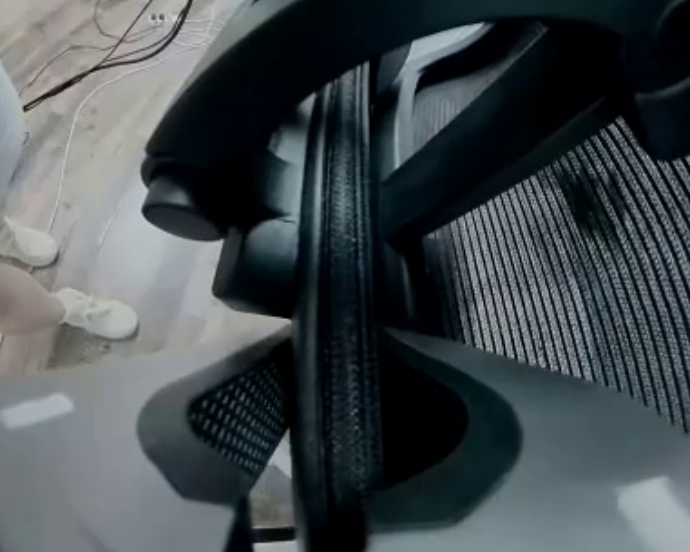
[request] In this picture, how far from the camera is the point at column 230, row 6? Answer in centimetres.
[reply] It's 123.4 centimeters away.
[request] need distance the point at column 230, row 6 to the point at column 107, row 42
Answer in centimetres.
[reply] Straight line: 98.8 centimeters.
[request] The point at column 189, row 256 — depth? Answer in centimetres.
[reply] 95.8 centimeters or so.
